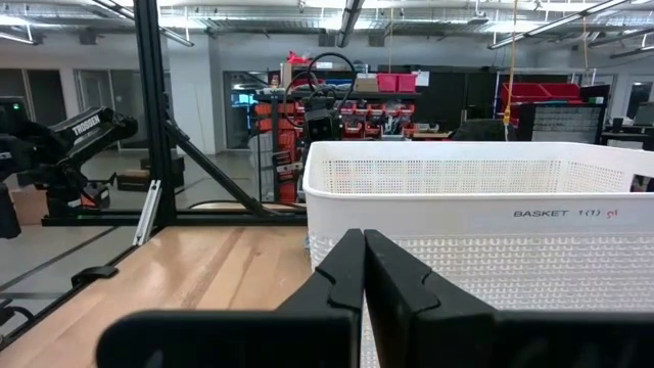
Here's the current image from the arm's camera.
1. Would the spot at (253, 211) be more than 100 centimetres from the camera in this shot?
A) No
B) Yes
A)
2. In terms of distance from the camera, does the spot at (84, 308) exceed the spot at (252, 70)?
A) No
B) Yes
A)
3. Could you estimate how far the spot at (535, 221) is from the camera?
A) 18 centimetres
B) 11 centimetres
A)
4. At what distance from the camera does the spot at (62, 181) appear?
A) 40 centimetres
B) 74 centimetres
B)
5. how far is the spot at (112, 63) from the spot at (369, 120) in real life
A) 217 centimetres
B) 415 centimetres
B)
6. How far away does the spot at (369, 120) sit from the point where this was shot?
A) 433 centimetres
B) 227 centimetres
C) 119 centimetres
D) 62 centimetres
B)
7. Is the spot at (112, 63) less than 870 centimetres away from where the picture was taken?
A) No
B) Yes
B)
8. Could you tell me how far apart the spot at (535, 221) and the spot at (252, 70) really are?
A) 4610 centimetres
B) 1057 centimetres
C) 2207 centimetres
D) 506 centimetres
D)
